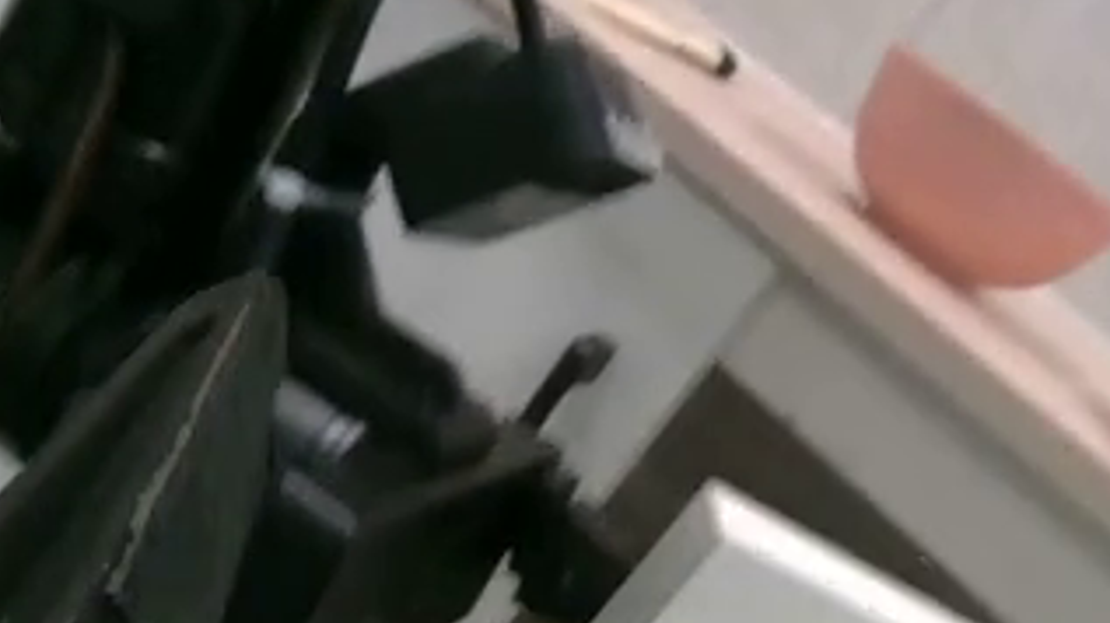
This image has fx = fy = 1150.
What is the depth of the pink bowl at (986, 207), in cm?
53.8
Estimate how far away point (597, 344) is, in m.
0.50
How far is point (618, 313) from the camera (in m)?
0.49
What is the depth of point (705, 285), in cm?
47.1
